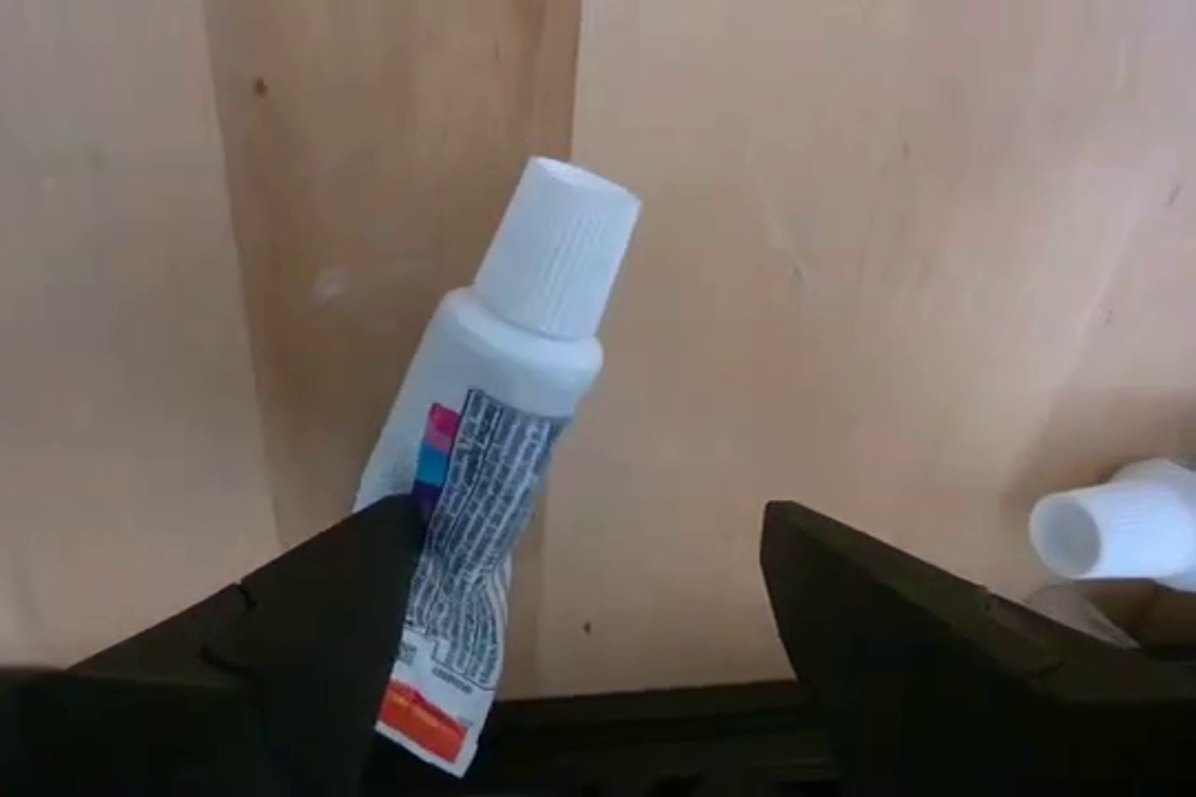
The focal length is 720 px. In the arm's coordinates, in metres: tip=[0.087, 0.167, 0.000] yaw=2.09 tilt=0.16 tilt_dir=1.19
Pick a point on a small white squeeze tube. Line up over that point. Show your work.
Small white squeeze tube: pixel (497, 446)
Spot straight below the gripper: (585, 475)
Gap right in the image ≈ -0.016 m
Gap up in the image ≈ 0.017 m
Image right, in the arm's axes = (cos(yaw), sin(yaw)) = (cos(2.09), sin(2.09)) = (-0.496, 0.868)
Image up, in the arm's axes = (-sin(yaw), cos(yaw)) = (-0.868, -0.496)
Move = gap right × image right + gap up × image up = -0.016 × (-0.496, 0.868) + 0.017 × (-0.868, -0.496) = (-0.007, -0.022) m
New position = tip + move = (0.087, 0.167) + (-0.007, -0.022) = (0.080, 0.145) m
Distance to move = √((-0.007)² + (-0.022)²) = 0.023 m
Lined up before moving (within 0.02 m)? 0.023 ≥ 0.02, so no
